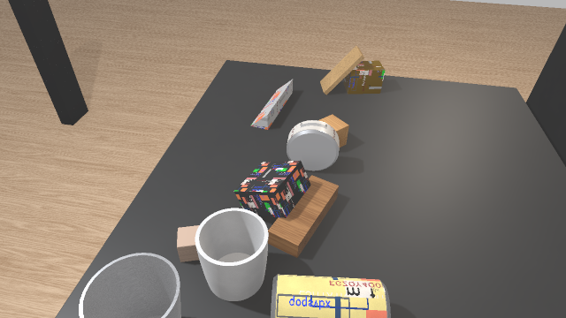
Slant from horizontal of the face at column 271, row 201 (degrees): 90°
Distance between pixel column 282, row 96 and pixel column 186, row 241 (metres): 0.392 m
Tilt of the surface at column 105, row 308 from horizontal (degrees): 82°
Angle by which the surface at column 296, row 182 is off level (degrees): 64°
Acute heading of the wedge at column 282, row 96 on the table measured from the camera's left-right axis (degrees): 71°
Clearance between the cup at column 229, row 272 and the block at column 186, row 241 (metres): 0.010 m
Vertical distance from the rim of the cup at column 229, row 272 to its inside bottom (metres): 0.077 m
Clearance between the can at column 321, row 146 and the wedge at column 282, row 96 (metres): 0.092 m
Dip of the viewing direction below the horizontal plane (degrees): 40°
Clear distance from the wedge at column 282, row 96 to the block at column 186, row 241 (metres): 0.276 m
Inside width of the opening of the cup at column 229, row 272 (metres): 0.073 m
